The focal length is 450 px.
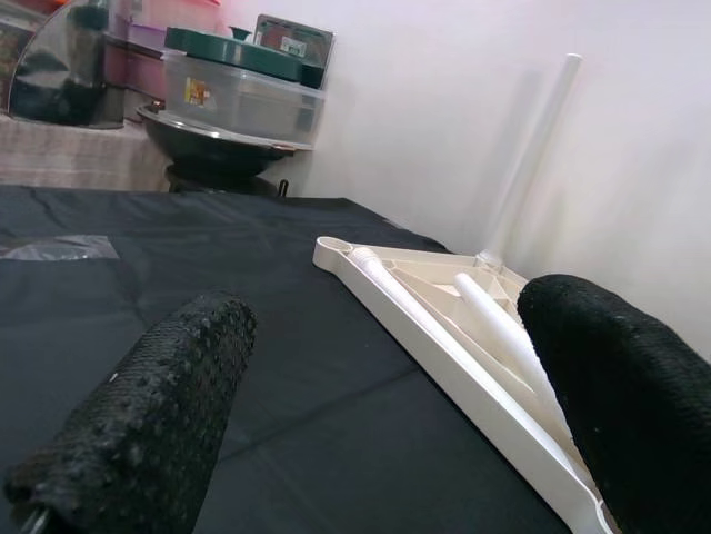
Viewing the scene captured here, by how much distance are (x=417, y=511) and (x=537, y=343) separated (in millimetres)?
249

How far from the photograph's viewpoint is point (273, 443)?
1.041 feet

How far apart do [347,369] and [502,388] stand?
14.8 cm

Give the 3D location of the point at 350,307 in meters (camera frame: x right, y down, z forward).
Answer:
(-0.008, 0.053, 0.568)

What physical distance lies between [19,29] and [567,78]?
1128mm

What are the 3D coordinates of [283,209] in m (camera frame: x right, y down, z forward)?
(-0.145, -0.111, 0.896)

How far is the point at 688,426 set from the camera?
60mm

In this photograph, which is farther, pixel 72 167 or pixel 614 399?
pixel 72 167

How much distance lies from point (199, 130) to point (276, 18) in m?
0.46

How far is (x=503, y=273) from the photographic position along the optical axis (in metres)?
0.84

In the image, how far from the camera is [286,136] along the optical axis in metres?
1.15

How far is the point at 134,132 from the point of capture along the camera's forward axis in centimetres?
119.6

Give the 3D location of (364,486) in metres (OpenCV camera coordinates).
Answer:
(0.005, 0.150, 0.303)

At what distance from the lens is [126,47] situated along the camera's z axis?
3.958 ft

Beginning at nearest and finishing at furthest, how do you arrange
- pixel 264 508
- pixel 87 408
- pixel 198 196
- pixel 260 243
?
pixel 87 408 → pixel 264 508 → pixel 260 243 → pixel 198 196

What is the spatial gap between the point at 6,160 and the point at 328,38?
2.649 feet

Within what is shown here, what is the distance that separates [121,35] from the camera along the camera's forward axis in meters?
1.19

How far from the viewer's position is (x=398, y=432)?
0.37m

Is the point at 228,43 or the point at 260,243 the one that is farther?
the point at 228,43

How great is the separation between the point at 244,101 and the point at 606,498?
3.487 feet

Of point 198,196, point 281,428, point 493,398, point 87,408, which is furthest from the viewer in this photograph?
point 198,196

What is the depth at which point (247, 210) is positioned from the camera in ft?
2.71

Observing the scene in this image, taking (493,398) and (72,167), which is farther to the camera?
(72,167)
